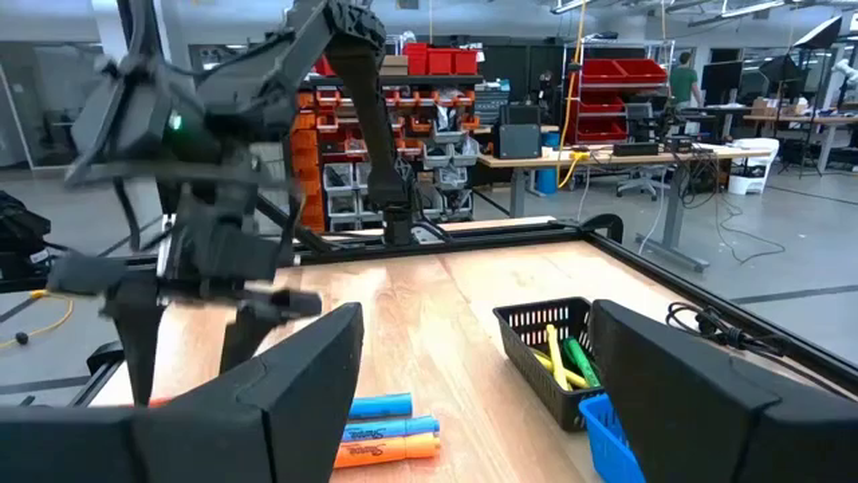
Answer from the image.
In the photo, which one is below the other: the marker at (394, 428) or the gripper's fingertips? the marker at (394, 428)
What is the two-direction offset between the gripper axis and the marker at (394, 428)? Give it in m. left: 0.041 m; down: 0.213 m
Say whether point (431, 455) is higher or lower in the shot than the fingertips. lower
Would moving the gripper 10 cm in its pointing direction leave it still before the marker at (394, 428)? yes
